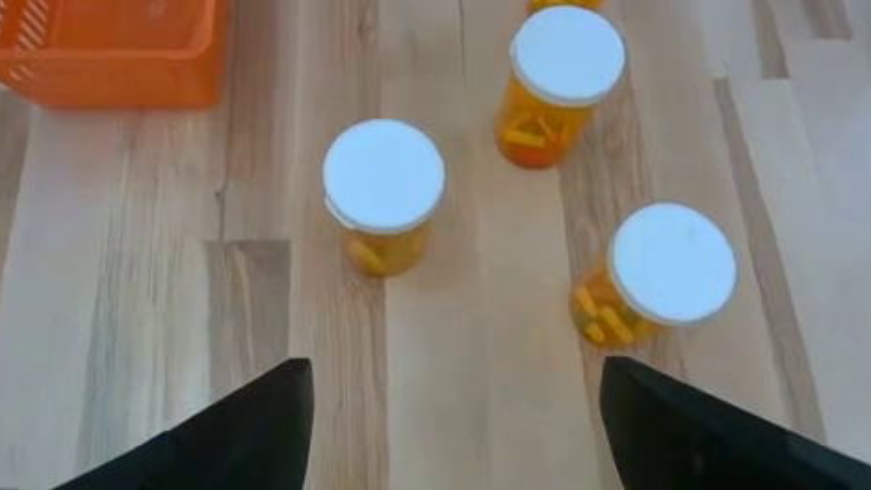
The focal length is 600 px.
(1) If the stray bottle seen at x=567, y=43 were nudged toward the picture's centre line, which way would it travel, left or right?
A. left
B. right
Solution: A
(2) Is nudging the round white cap seen at x=671, y=258 to the left in the camera frame the way to close the gap between it and the gripper?
A. yes
B. no
Solution: A
(3) If you faced the camera, which of your ears, right or left, would be nearer to the stray bottle seen at x=567, y=43?
A. left
B. right
Solution: A
